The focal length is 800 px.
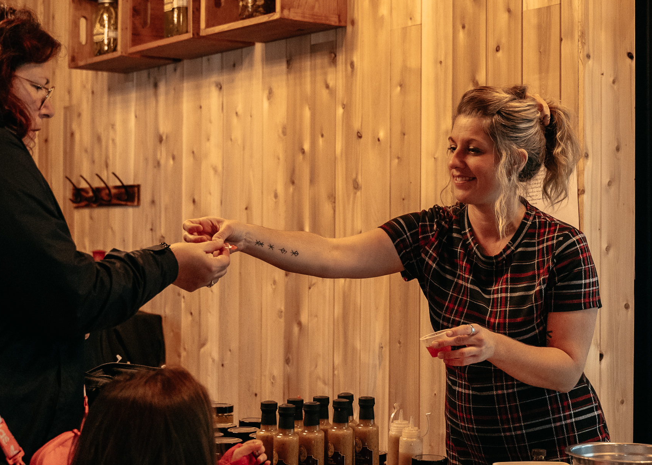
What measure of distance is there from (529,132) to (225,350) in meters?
2.02

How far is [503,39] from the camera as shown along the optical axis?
257 cm

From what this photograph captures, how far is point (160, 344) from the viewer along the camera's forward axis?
3.80 metres

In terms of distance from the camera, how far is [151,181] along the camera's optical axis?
13.0ft

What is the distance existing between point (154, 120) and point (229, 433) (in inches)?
103

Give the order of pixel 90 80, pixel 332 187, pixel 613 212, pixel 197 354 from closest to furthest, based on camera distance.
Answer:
pixel 613 212 → pixel 332 187 → pixel 197 354 → pixel 90 80

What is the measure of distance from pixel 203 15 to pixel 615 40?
1.62 meters

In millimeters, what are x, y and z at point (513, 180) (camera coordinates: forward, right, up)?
(1952, 459, 128)

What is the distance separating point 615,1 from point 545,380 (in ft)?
4.40

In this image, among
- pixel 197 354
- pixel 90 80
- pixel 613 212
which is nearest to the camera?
pixel 613 212

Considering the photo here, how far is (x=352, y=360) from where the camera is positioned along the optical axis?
3.03 m

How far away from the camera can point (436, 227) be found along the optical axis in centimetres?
206

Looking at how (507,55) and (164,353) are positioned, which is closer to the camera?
(507,55)

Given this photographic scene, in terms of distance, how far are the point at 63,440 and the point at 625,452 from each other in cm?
98

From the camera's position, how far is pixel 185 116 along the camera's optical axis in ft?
12.4

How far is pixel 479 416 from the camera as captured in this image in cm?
187

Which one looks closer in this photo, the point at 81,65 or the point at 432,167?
the point at 432,167

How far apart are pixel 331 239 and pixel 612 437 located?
113 cm

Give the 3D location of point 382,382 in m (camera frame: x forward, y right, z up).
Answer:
(2.92, 0.21, -0.55)

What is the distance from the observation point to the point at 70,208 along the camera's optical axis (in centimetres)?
456

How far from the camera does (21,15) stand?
4.80 feet

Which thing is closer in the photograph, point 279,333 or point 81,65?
point 279,333

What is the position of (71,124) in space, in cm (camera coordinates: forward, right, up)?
(453, -144, 61)
